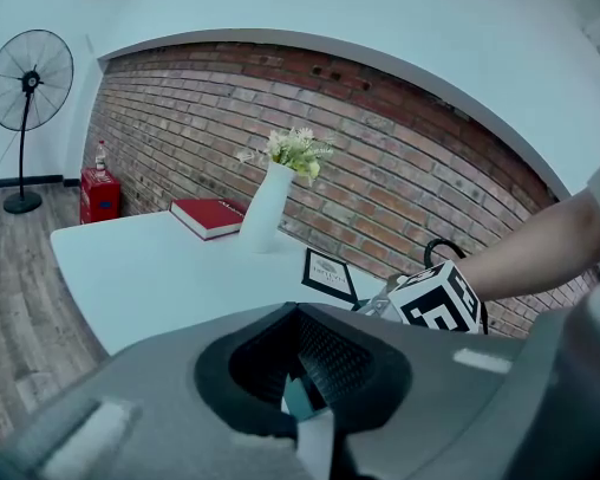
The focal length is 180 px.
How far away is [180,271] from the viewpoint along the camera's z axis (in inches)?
11.39

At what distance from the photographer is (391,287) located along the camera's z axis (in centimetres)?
20.9

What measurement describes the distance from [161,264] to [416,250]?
0.75m

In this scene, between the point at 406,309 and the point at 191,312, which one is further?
the point at 191,312

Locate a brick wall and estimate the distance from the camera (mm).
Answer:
[406, 154], 519 mm

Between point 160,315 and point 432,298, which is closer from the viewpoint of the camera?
point 432,298

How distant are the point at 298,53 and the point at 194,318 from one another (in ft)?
2.92

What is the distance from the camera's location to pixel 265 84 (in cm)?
54.6

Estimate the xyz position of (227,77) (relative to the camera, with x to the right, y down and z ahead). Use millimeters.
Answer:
(-319, -713, 563)

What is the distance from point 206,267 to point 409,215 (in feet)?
2.07

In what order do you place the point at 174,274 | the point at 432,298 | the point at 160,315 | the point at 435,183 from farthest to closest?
the point at 435,183 > the point at 174,274 > the point at 160,315 > the point at 432,298

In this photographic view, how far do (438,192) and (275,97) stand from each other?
697mm

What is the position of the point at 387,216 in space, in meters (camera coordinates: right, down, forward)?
(0.308, -0.075, 0.590)

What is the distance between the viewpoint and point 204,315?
24.3 cm

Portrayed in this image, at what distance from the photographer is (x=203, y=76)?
58.0cm

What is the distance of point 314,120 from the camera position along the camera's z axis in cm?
55.3

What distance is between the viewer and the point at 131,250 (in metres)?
0.26

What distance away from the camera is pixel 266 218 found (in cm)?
43.7
